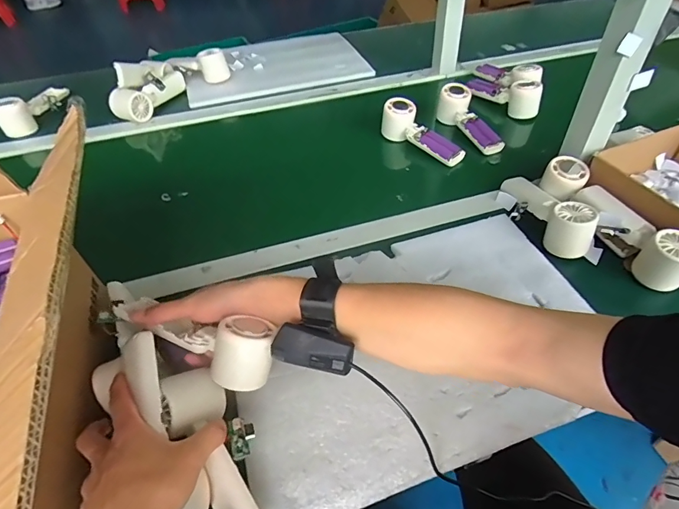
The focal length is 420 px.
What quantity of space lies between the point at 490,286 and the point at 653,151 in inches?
14.82

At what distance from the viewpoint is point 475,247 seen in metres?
0.54

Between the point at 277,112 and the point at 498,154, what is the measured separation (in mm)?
445

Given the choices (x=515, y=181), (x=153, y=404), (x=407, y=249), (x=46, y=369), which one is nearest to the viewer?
(x=46, y=369)

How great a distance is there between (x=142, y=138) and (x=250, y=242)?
332 millimetres

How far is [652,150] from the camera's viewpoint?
61.7cm

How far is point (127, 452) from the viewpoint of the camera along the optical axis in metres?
0.30

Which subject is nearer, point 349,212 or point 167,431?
point 167,431

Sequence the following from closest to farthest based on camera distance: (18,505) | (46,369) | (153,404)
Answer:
1. (18,505)
2. (46,369)
3. (153,404)

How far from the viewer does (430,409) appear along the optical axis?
397mm

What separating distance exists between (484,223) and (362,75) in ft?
1.73

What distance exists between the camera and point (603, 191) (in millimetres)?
554

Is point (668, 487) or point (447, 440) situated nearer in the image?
point (668, 487)

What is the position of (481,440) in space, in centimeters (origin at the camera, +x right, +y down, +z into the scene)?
(13.3, 17.4, 37.4)

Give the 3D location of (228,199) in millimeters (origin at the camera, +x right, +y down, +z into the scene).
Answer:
(-262, -131, 1019)

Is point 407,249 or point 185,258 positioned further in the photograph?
point 185,258

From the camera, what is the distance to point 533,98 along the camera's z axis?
777 millimetres

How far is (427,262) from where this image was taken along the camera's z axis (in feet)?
1.73

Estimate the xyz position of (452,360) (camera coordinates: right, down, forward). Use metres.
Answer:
(0.095, 0.089, 0.340)

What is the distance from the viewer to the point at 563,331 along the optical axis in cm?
28.9

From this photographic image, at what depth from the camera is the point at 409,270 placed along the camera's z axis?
523 millimetres

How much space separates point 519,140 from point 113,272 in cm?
92.1

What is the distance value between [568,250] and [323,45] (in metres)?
0.81
